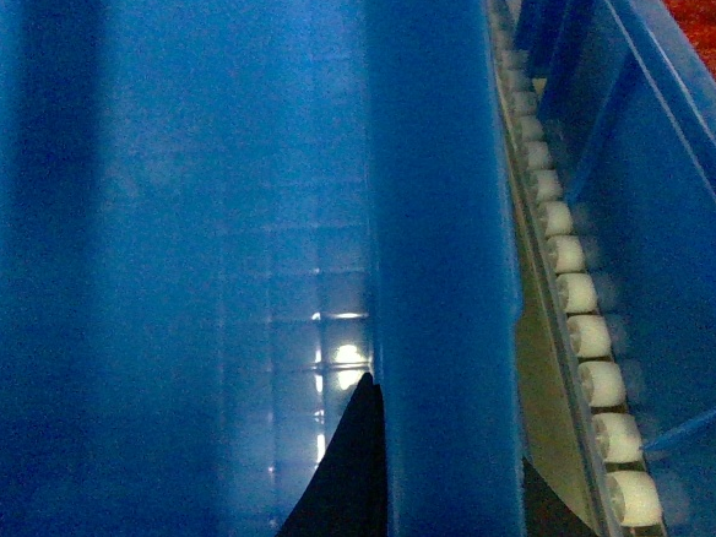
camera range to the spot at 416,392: 6.2 cm.
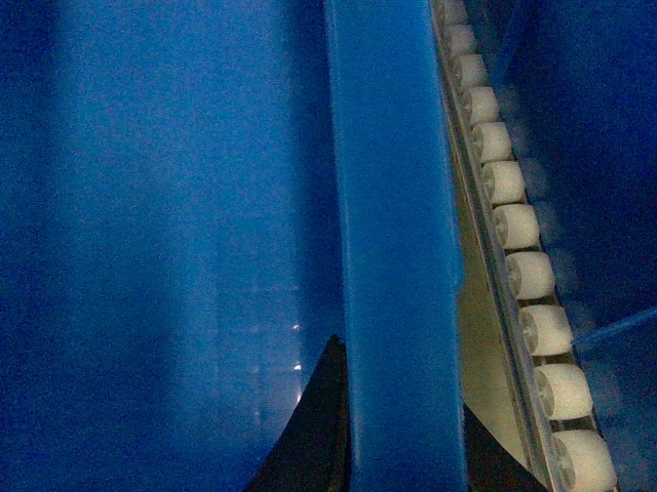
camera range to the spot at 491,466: 6.4 cm.
